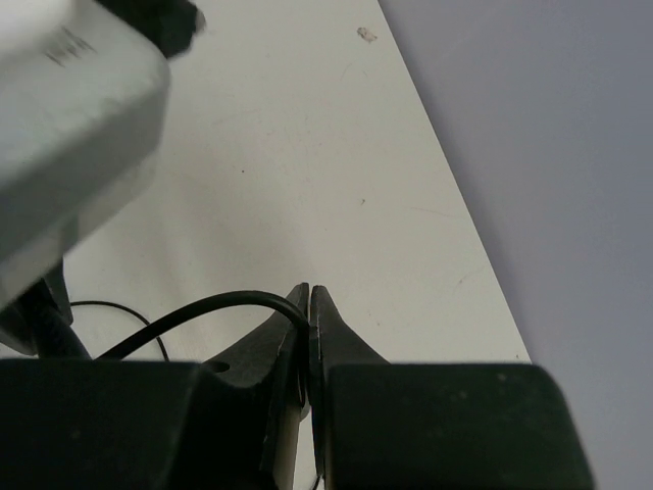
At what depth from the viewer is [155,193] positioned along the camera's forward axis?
1.310ft

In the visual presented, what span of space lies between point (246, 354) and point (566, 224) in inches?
19.73

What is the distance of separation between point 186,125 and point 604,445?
2.121 feet

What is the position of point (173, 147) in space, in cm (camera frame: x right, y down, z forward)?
(-16.1, -10.9, 41.9)

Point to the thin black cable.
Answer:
[204,306]

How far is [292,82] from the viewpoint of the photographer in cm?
50.4

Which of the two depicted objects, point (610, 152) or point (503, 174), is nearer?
point (610, 152)

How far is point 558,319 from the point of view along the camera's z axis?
1.700 feet

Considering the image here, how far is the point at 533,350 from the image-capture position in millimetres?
562

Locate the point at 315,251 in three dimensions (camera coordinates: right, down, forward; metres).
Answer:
(-0.013, 0.001, 0.459)

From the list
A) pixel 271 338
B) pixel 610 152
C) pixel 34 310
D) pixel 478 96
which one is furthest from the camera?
pixel 478 96

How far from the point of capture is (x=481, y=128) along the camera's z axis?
540 mm

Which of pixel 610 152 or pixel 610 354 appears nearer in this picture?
pixel 610 152

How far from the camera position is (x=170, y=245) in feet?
1.289

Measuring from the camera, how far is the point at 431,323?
50.2 cm

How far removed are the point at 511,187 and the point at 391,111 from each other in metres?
0.194

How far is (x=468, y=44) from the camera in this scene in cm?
52.1

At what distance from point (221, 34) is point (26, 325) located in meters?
0.436
